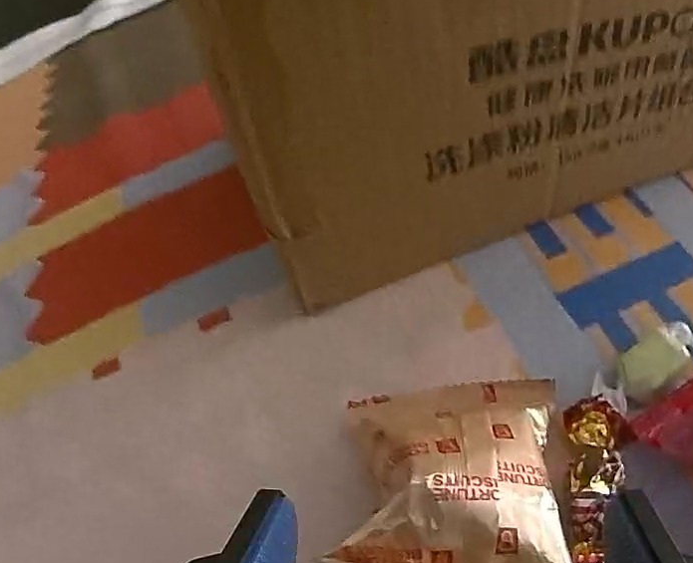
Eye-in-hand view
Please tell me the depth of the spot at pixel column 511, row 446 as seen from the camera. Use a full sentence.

The spot at pixel column 511, row 446 is at a depth of 15.3 cm.

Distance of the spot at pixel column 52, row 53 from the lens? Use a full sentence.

The scene depth at the spot at pixel column 52, row 53 is 45.8 cm.

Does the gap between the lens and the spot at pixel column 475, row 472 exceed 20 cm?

nope

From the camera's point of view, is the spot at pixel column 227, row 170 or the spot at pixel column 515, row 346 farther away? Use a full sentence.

Between the spot at pixel column 227, row 170 and the spot at pixel column 515, row 346, the one that lies farther from the camera is the spot at pixel column 227, row 170.

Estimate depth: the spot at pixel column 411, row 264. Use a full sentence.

In camera coordinates, the spot at pixel column 411, row 264 has a depth of 22.4 cm.

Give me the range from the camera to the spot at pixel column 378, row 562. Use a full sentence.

From the lens, the spot at pixel column 378, row 562 is about 14.0 cm away.

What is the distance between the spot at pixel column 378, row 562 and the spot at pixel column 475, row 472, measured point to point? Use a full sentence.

Between the spot at pixel column 378, row 562 and the spot at pixel column 475, row 472, the distance is 3.3 cm.

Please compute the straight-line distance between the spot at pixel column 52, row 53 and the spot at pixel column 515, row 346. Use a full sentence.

Measured point to point, the spot at pixel column 52, row 53 and the spot at pixel column 515, row 346 are 46.0 cm apart.

